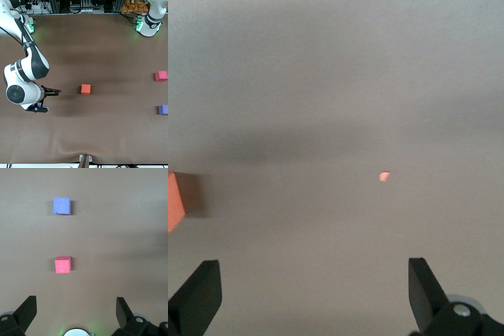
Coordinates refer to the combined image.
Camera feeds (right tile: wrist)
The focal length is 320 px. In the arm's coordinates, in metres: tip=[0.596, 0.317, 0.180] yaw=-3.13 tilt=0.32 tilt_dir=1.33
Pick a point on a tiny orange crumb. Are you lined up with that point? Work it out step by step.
Tiny orange crumb: pixel (385, 176)
Going straight down, the gripper lands at: (338, 130)
Error right in the image ≈ 0.051 m
Error up in the image ≈ -0.053 m
Image right, in the arm's axes = (cos(yaw), sin(yaw)) = (cos(-3.13), sin(-3.13)) = (-1.000, -0.012)
Image up, in the arm's axes = (-sin(yaw), cos(yaw)) = (0.012, -1.000)
Move = error right × image right + error up × image up = 0.051 × (-1.000, -0.012) + (-0.053) × (0.012, -1.000) = (-0.052, 0.052) m
Target = tip + move = (0.596, 0.317) + (-0.052, 0.052) = (0.544, 0.369) m
Length of the move = √((-0.052)² + 0.052²) = 0.074 m
Lined up (within 0.02 m)? 0.074 ≥ 0.02, so no
